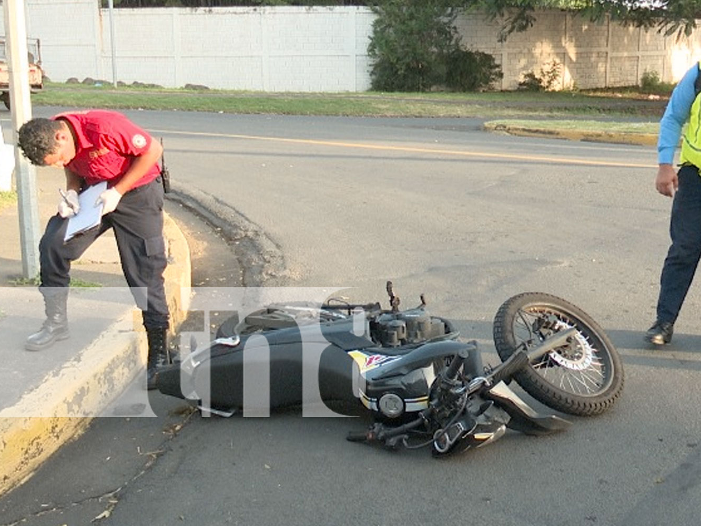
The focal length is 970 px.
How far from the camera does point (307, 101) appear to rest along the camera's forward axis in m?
25.0

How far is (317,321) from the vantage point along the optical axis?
16.5 ft

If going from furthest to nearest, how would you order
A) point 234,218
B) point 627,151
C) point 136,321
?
point 627,151, point 234,218, point 136,321

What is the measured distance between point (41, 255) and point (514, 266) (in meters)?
3.82

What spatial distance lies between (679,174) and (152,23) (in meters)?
31.0

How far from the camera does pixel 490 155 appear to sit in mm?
14076

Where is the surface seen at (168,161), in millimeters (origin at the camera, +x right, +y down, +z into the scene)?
(-2666, -1487, 14157)

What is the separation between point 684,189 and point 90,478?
3.67 m

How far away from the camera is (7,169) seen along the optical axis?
1064cm

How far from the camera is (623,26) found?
113ft

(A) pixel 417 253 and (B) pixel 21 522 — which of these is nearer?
(B) pixel 21 522

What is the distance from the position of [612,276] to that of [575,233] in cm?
156

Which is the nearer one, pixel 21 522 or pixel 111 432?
pixel 21 522

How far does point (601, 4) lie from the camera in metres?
27.6

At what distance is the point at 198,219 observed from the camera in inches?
406

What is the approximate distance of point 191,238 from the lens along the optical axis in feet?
30.9

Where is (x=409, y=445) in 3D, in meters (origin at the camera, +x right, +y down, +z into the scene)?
(0.26, 0.81, 4.30)

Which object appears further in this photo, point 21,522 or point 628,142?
point 628,142

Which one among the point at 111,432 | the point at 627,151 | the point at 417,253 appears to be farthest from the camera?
the point at 627,151

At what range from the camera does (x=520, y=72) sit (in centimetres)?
3356

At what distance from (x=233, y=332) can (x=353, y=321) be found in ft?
2.45

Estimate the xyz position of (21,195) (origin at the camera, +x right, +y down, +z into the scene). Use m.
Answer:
(-2.28, -0.47, 6.74)

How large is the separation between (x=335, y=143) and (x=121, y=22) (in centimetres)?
2170
